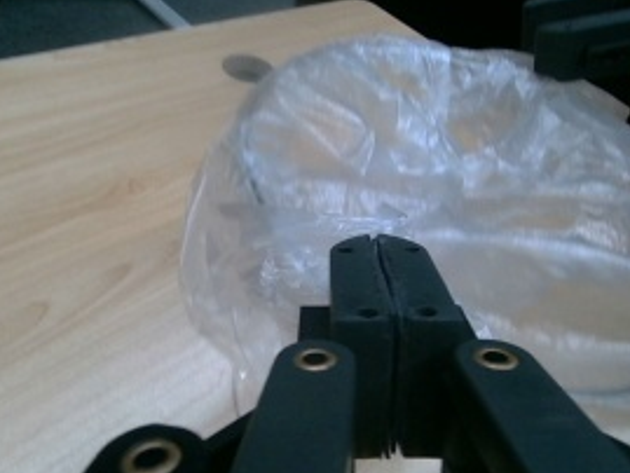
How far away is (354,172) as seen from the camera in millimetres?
177

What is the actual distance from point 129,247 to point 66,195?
6.0 centimetres

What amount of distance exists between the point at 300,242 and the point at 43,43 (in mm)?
1763

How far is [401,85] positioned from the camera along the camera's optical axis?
202mm

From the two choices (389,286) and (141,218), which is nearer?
(389,286)

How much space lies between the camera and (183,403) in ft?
0.85

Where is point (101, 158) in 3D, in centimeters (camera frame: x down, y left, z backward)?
(-5.6, 15.1, -36.5)

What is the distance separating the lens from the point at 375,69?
0.20 meters

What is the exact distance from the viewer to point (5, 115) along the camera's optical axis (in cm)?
37.3

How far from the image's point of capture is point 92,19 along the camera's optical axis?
1731 mm

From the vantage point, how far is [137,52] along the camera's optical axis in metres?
0.47

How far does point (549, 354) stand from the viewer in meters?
0.15

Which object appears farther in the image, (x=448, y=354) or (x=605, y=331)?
(x=605, y=331)

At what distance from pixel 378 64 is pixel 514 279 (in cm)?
10.3

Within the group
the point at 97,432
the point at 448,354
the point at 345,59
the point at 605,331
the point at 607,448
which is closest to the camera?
the point at 607,448

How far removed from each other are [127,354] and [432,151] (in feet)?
0.62

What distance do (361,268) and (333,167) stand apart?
0.09 m

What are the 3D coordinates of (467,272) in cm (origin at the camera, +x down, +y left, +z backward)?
(1.1, -4.5, -14.9)

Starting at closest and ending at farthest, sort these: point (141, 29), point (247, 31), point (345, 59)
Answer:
1. point (345, 59)
2. point (247, 31)
3. point (141, 29)

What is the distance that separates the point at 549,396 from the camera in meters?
0.06

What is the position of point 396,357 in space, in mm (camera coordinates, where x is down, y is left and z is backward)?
(19, -13, -81)

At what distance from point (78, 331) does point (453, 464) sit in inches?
9.74

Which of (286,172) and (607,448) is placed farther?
(286,172)
